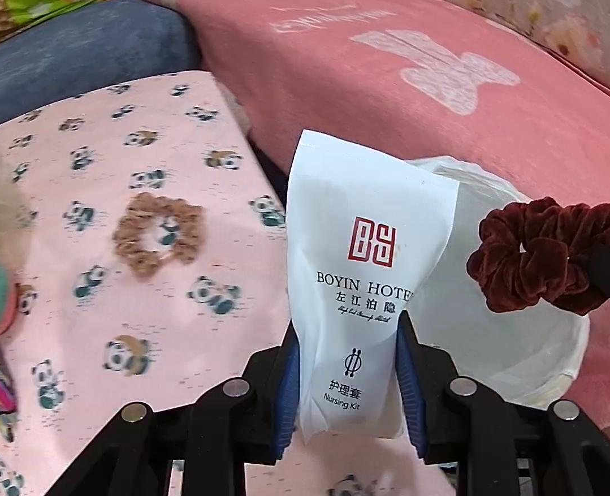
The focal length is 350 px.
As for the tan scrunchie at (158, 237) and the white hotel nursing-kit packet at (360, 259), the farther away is the tan scrunchie.
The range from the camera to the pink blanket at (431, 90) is 37.2 cm.
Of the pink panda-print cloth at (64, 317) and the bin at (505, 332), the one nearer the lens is the pink panda-print cloth.
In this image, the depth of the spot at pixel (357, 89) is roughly 38.9 cm.
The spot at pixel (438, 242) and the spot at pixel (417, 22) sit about 63.7 cm from each other.
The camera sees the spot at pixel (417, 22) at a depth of 55.2 cm.
